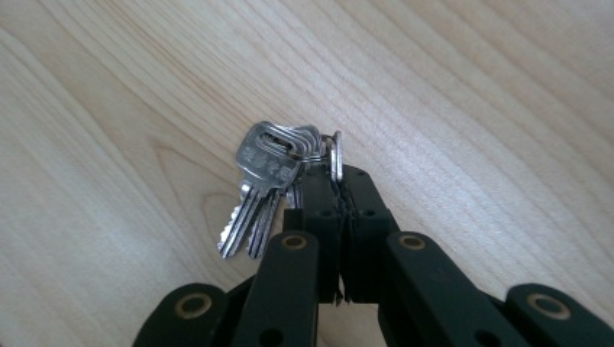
Q: Need depth of the surface at x=423, y=239 from the camera. I need it in inches. Return JSON.
A: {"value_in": 2.9}
Q: Checking: how far is the surface at x=20, y=51 from my camera right now? I need it in inches. Return JSON.
A: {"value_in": 5.2}
Q: Depth order question: does the surface at x=387, y=42 come after the surface at x=358, y=223 going away from the camera? Return JSON.
A: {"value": true}
Q: Please compare the surface at x=385, y=305 and the surface at x=222, y=41 and say which is nearer to the camera. Return JSON.
A: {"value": "surface at x=385, y=305"}
Q: How far are the surface at x=387, y=42 and the surface at x=385, y=305 from each other? I need it in inches. Return JSON.
A: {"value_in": 3.9}
Q: How much distance separates the camera from the surface at x=335, y=117? I need it in inches. Return JSON.
A: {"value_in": 4.9}
